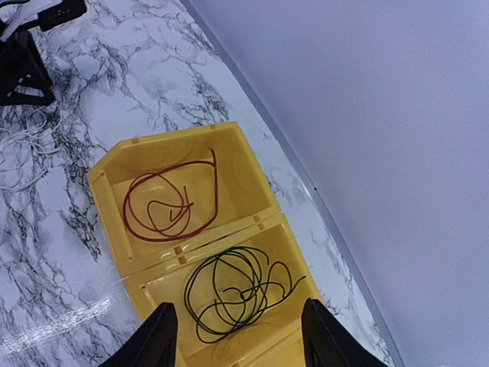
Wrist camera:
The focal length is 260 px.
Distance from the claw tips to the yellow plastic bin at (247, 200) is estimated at 8.8 inches.
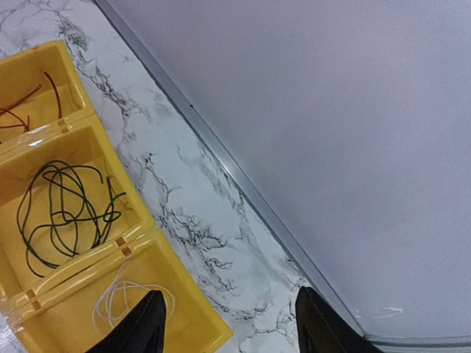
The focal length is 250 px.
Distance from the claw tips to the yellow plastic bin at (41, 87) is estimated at 12.9 inches.
